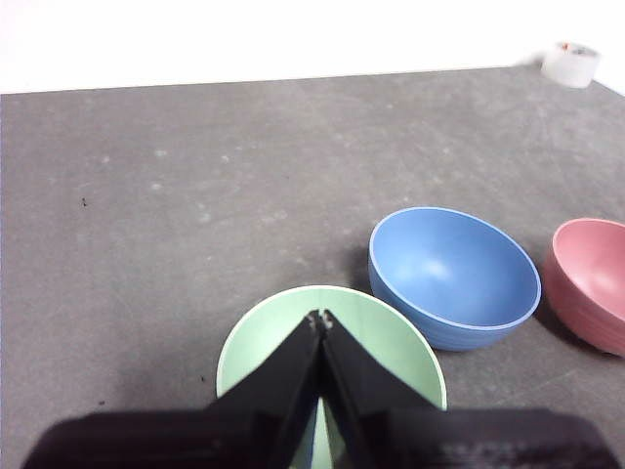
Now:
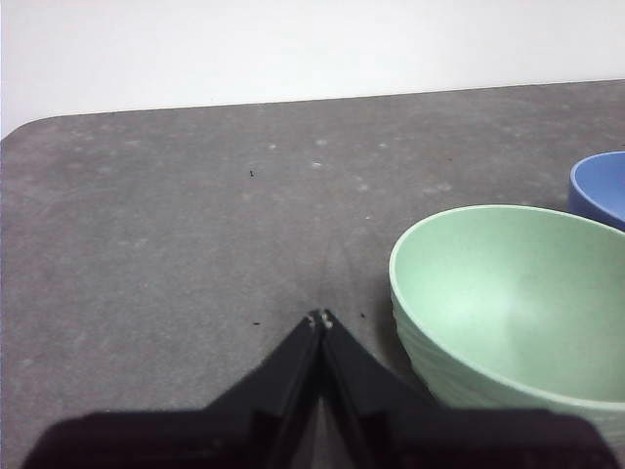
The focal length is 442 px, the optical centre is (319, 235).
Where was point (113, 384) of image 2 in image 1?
out of view
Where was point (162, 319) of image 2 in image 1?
[4, 411]
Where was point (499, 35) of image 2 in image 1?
[335, 28]
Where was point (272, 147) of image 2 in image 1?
[106, 160]
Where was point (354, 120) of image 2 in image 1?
[196, 120]
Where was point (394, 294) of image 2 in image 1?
hidden
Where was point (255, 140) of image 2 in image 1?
[85, 149]
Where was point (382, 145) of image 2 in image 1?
[225, 157]
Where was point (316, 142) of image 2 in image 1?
[156, 152]
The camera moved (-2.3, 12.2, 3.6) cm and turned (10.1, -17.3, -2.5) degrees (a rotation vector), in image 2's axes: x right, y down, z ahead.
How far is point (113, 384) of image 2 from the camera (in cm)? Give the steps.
Match in image 1: out of view, so can't triangulate
Estimated depth ≈ 27.1 cm
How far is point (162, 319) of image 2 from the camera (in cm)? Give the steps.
Match in image 1: (4, 411)
Lens distortion: small
With the camera's turn undone = (4, 411) rotated by (-10.1, 17.3, 2.5) degrees = (150, 462)
Disparity in y = 462 - 319 = 143 px
Pixels from centre = 462 - 235 = 227 px
Depth = (focal length × move down - pixels from centre × move ahead) / disparity = (442 × 12.2 - 227 × 3.6) / 143 = (5392.4 - 817.2) / 143 = 4575.2 / 143 = 32.0 cm
